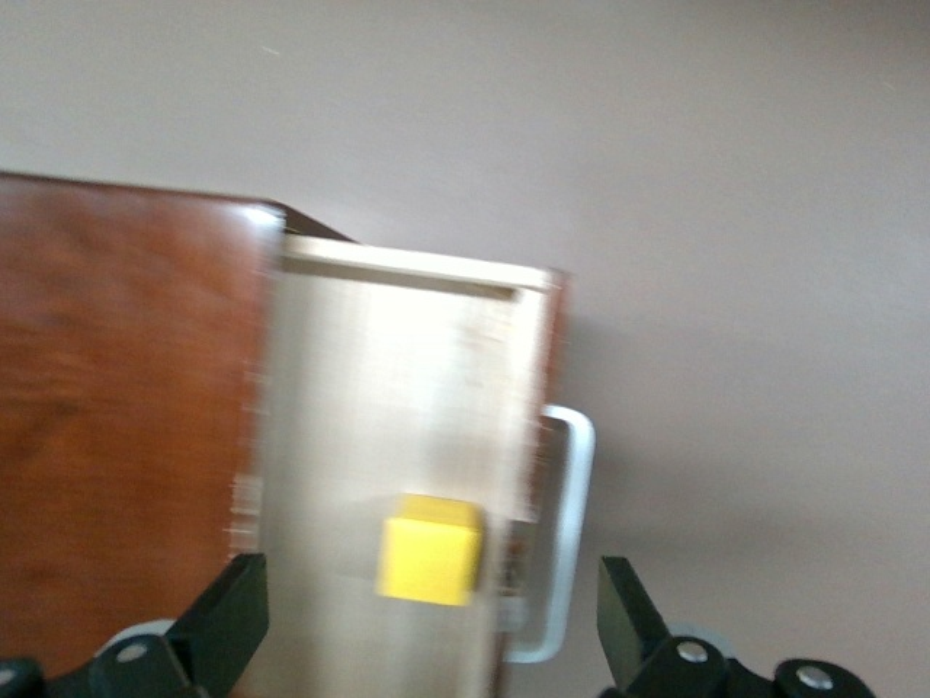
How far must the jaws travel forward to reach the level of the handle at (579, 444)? Close to 18.9 cm.
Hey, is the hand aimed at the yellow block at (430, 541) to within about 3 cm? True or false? false
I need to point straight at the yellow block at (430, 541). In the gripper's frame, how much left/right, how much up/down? It's 1.3 cm left and 6.2 cm down.
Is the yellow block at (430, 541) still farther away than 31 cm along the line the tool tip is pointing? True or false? false
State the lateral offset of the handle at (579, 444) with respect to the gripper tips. 7.9 cm right, roughly.
